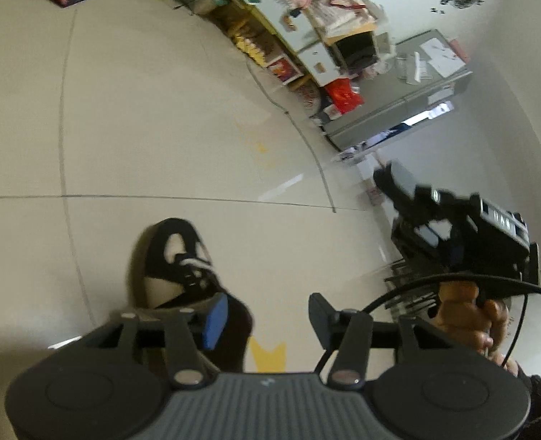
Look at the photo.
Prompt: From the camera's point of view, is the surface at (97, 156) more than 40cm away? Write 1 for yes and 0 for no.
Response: 0

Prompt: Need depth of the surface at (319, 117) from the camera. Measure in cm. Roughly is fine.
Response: Looking through the camera, the surface at (319, 117) is about 202cm away.

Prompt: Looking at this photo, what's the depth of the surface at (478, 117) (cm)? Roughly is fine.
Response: The distance between the camera and the surface at (478, 117) comes out to 280cm.

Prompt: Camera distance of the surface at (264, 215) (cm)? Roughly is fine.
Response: The range from the camera to the surface at (264, 215) is 63cm.

